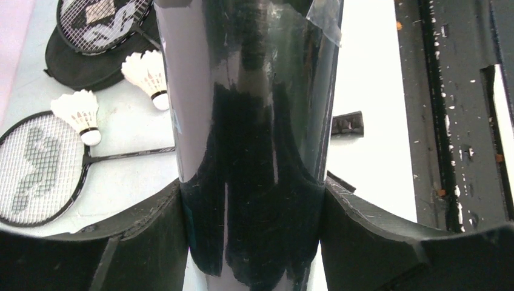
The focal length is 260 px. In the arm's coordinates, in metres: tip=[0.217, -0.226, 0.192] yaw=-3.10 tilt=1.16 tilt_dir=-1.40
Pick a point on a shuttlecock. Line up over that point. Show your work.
Shuttlecock: at (76, 106)
Spot straight below the gripper: (255, 177)
Gap right in the picture: about -0.329 m
Gap up in the picture: about 0.143 m
Picture right, in the arm's axes = (cos(yaw), sin(yaw)) = (cos(-3.10), sin(-3.10)) = (-0.999, -0.042)
Picture up, in the arm's axes = (-sin(yaw), cos(yaw)) = (0.042, -0.999)
Move = gap right * picture right + gap up * picture up = -0.329 * (-0.999, -0.042) + 0.143 * (0.042, -0.999) = (0.335, -0.129) m
New position = tip + move = (0.217, -0.226) + (0.335, -0.129) = (0.552, -0.355) m
Length of the move = sqrt(0.335^2 + (-0.129)^2) = 0.359 m
Already lined up (within 0.02 m)? 0.359 >= 0.02, so no
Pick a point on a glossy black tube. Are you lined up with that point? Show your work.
Glossy black tube: at (248, 54)
Spot straight below the gripper: (255, 177)
Gap right in the picture: about 0.024 m (as if seen from straight overhead; perspective puts the point's pixel left of the landing spot)
Gap up in the picture: about 0.021 m
Picture right, in the arm's axes = (cos(yaw), sin(yaw)) = (cos(-3.10), sin(-3.10)) = (-0.999, -0.042)
Picture up, in the arm's axes = (-sin(yaw), cos(yaw)) = (0.042, -0.999)
Move = gap right * picture right + gap up * picture up = 0.024 * (-0.999, -0.042) + 0.021 * (0.042, -0.999) = (-0.023, -0.022) m
New position = tip + move = (0.217, -0.226) + (-0.023, -0.022) = (0.194, -0.248) m
Length of the move = sqrt((-0.023)^2 + (-0.022)^2) = 0.032 m
Lined up (within 0.02 m)? 0.032 >= 0.02, so no
